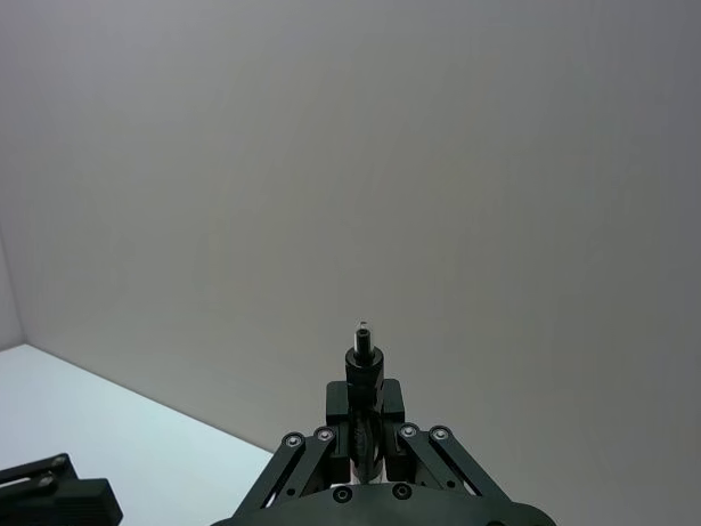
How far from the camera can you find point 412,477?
0.415 feet

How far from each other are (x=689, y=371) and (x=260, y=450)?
376 millimetres

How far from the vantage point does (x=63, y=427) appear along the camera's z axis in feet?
1.668

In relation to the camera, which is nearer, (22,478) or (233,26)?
(22,478)

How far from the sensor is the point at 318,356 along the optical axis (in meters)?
0.398

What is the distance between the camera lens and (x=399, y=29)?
0.286 meters

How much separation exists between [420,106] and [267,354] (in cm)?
26.9

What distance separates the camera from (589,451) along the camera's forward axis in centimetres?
28.7

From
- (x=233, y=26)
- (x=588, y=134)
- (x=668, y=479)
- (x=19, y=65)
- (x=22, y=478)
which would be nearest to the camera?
(x=22, y=478)

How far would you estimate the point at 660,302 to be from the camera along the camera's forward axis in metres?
0.245

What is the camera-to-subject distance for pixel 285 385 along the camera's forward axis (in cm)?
43.2

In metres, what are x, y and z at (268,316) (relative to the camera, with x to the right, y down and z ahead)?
(-0.077, 0.050, 0.420)

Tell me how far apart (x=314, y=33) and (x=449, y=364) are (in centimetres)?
25.8

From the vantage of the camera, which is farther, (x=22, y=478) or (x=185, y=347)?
(x=185, y=347)

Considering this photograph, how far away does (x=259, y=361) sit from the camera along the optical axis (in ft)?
1.455

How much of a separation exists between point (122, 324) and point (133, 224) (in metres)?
0.149

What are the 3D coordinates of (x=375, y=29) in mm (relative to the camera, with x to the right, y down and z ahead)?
(17, -154, 295)

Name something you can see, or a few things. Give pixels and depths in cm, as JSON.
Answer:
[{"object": "slim black pen", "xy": [364, 359], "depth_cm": 13.2}]
